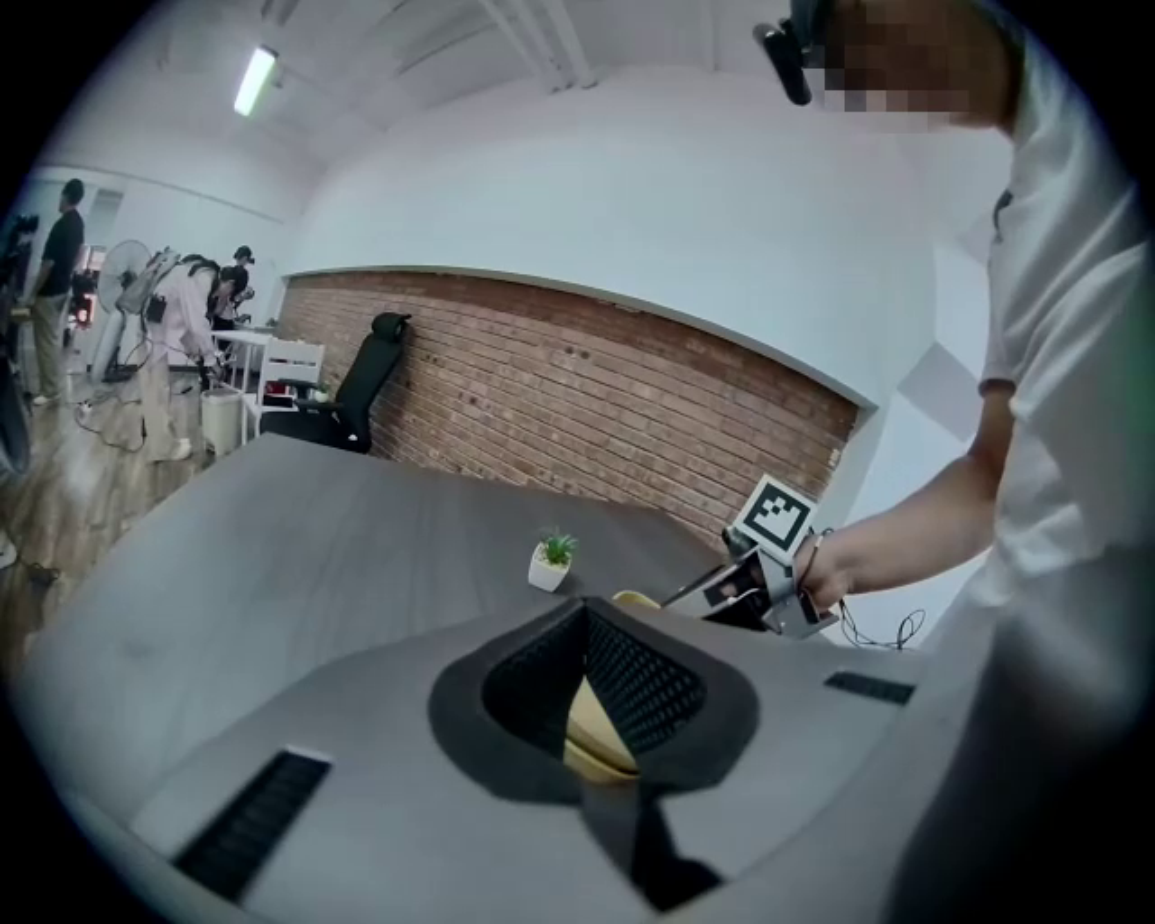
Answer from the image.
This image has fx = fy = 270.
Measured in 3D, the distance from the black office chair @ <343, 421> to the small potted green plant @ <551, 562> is 1589 mm.
